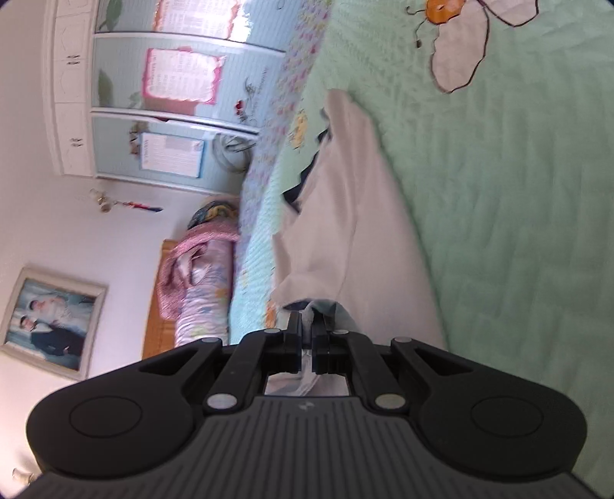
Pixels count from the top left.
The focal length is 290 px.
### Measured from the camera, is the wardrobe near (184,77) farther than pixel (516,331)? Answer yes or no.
yes

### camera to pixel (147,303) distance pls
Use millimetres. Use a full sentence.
The depth of pixel (147,303) is 1825 mm.

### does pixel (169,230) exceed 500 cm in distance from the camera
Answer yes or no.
no

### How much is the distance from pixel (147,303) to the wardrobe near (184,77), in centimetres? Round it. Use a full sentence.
Taking depth into account, pixel (147,303) and the wardrobe near (184,77) are 175 cm apart.

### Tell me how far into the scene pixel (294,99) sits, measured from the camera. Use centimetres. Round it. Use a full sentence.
The distance from the camera to pixel (294,99) is 68 cm.

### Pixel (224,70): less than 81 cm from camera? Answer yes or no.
no

